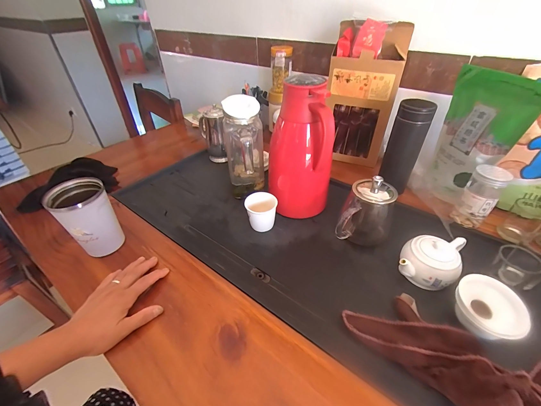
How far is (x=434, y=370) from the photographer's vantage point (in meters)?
0.311

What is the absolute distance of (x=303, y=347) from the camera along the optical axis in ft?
1.131

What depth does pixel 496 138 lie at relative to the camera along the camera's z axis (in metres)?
0.459

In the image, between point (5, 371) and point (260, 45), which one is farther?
point (260, 45)

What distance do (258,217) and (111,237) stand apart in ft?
0.874

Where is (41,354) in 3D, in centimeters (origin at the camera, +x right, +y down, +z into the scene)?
(-26.4, 17.5, 29.2)

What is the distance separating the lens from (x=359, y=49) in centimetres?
54.5

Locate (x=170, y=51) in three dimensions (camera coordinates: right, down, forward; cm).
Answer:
(-43.9, -66.1, 110.7)

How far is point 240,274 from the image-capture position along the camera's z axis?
44.4 cm

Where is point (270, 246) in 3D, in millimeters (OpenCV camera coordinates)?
(0, 85, 494)

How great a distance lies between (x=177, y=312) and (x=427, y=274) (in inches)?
15.27

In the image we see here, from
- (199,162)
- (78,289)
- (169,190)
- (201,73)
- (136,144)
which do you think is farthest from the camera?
(201,73)

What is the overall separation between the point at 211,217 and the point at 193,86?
85.6 centimetres

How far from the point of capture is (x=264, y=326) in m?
0.366

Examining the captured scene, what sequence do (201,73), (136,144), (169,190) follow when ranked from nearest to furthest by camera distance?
(169,190)
(136,144)
(201,73)

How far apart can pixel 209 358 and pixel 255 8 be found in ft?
2.921

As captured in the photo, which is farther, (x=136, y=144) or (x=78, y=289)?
(x=136, y=144)

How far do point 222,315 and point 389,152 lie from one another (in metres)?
0.469

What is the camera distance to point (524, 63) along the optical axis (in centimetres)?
47.0

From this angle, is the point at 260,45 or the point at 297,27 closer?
the point at 297,27

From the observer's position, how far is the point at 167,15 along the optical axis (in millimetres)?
1001

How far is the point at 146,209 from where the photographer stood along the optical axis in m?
0.563

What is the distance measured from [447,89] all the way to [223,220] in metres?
0.575
